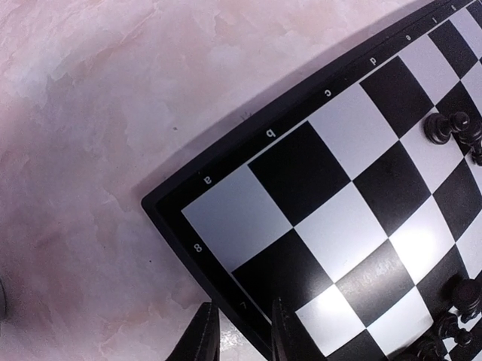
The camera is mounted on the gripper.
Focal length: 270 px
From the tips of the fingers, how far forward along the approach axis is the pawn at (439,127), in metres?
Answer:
0.035 metres.
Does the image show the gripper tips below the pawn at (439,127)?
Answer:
Yes.
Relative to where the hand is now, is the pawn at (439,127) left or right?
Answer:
Right.
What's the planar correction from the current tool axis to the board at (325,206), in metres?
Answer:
0.033 metres right, 0.031 metres up.
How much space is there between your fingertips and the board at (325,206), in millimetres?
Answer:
53 millimetres.
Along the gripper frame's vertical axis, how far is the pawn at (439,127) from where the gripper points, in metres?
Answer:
0.066 metres up.
